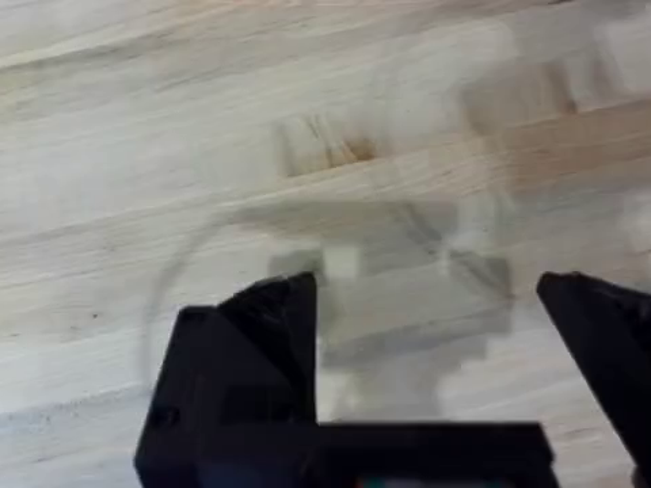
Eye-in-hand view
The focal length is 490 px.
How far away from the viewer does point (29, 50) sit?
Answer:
Around 15.7 inches.
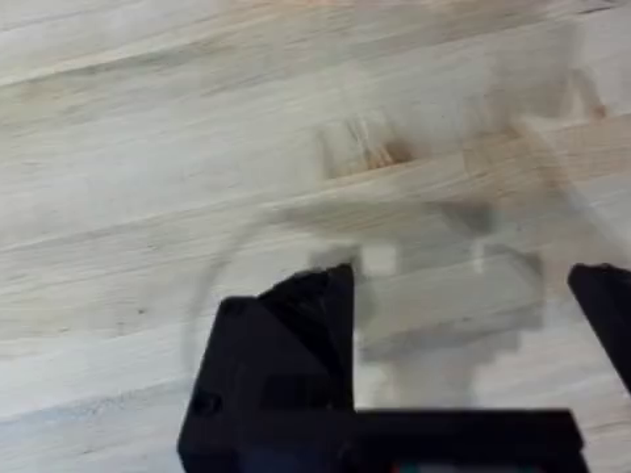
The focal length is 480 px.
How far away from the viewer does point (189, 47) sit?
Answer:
Around 16.4 inches.
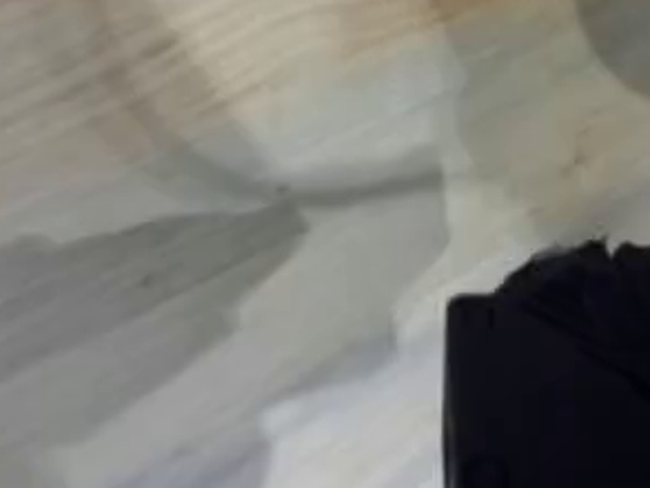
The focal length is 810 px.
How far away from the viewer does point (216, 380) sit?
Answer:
Around 10.1 inches.
